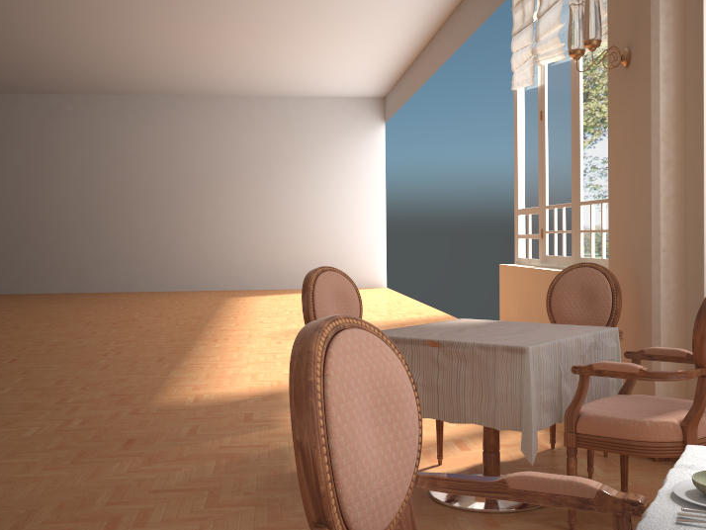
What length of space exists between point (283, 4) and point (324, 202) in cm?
756

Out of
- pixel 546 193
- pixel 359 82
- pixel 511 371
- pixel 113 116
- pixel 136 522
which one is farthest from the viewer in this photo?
pixel 113 116

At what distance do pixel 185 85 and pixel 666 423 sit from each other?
15.0 m

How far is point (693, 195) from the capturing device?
3.97 metres

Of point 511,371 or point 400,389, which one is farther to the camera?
point 511,371

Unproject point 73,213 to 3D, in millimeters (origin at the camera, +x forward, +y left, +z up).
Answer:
(17856, 5624, 1048)

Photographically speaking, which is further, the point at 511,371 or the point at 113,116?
the point at 113,116

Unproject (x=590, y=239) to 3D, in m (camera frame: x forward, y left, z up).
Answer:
(6.25, -1.71, 0.18)

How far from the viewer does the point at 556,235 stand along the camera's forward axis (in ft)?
23.1

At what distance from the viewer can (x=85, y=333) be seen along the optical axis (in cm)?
1012

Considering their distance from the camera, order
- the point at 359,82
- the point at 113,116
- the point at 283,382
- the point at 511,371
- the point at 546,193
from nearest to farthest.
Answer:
the point at 511,371 < the point at 283,382 < the point at 546,193 < the point at 359,82 < the point at 113,116

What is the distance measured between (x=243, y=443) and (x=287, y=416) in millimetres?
687

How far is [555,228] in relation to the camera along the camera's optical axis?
7064 mm

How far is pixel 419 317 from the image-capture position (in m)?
11.5

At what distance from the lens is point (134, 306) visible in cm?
1422

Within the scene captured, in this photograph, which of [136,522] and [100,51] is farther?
[100,51]

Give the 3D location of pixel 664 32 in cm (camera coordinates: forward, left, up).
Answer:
(402, -145, 108)

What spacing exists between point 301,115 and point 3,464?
1453 centimetres

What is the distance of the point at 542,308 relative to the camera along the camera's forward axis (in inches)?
273

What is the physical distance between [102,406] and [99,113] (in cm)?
1327

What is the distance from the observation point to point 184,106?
1798cm

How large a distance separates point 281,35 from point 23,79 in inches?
238

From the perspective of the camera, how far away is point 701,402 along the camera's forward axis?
115 inches
